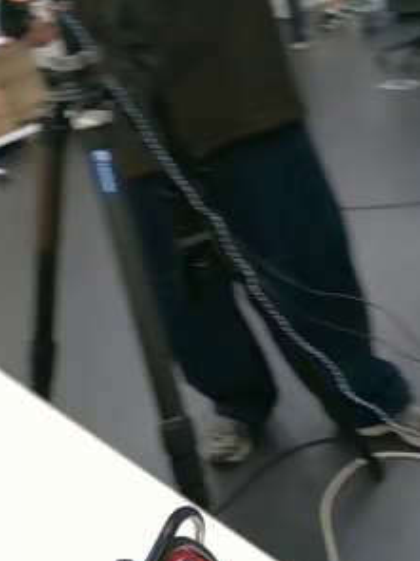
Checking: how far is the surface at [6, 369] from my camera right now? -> 248 centimetres
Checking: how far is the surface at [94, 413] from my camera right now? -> 219 centimetres
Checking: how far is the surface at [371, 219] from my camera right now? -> 299 centimetres
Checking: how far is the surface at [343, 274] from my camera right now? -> 154 centimetres
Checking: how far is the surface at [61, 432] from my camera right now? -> 80 centimetres
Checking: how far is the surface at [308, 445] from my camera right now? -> 185 centimetres
